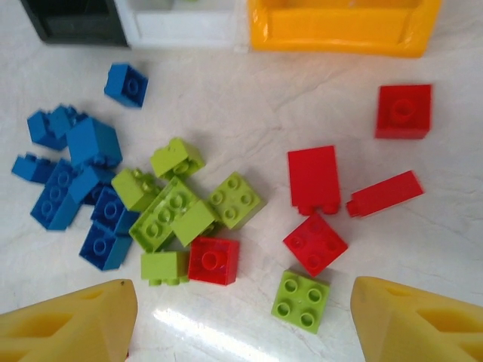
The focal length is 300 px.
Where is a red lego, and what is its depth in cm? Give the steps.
Position in the image: (214, 260)
Opposite edges: (189, 257), (237, 264)
Span in pixels = sqrt((237 - 189)^2 + (264 - 257)^2) = 49 px
Physical span ≈ 3.6 cm
Depth = focal length * physical span / span in pixels = 300 * 3.6 / 49 = 22.0 cm
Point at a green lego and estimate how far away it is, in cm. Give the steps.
Position in the image: (302, 300)
Opposite edges: (293, 324), (308, 277)
Span in pixels = sqrt((308 - 293)^2 + (324 - 277)^2) = 49 px
Physical span ≈ 3.3 cm
Depth = focal length * physical span / span in pixels = 300 * 3.3 / 49 = 20.2 cm
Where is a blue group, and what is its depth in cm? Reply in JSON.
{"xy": [72, 188], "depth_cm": 26.2}
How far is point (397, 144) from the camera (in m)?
0.21
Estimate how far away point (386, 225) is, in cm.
20.2
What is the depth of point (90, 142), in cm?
26.4
